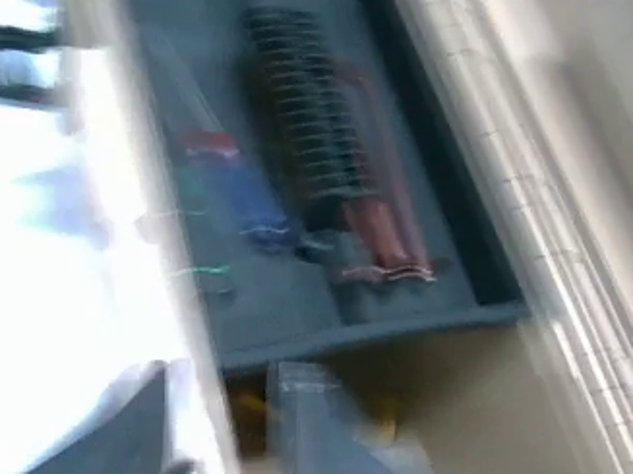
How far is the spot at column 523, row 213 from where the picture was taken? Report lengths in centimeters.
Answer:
43.8 centimeters.
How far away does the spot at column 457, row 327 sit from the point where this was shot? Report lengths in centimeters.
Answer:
38.6 centimeters.
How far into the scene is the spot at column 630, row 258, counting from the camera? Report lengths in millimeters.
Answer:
426 millimeters.
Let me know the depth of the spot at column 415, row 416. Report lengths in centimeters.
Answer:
52.7 centimeters.
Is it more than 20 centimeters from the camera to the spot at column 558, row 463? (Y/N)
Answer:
Y.
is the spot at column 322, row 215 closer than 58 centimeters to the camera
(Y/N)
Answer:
Y.
